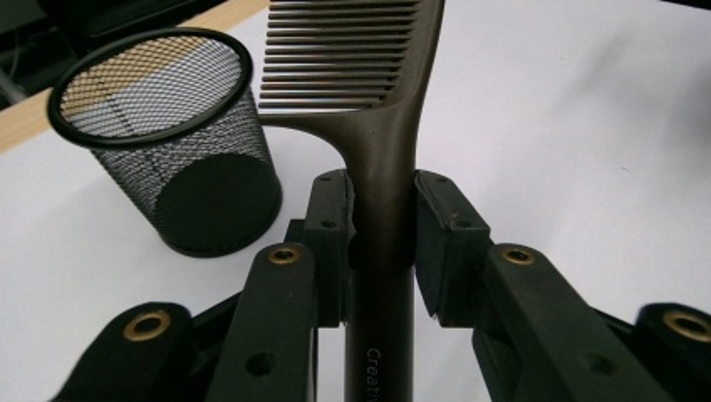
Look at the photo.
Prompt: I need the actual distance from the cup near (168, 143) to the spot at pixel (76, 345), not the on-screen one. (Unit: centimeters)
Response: Just about 13.0 cm.

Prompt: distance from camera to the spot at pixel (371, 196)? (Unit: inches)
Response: It's 3.5 in away.

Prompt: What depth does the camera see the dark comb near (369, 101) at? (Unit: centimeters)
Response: Somewhere near 9.0 cm.

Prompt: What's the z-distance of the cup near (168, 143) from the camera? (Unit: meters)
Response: Looks like 0.145 m.

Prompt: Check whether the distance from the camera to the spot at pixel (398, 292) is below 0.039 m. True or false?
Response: false

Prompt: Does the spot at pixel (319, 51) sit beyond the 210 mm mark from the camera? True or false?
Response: false

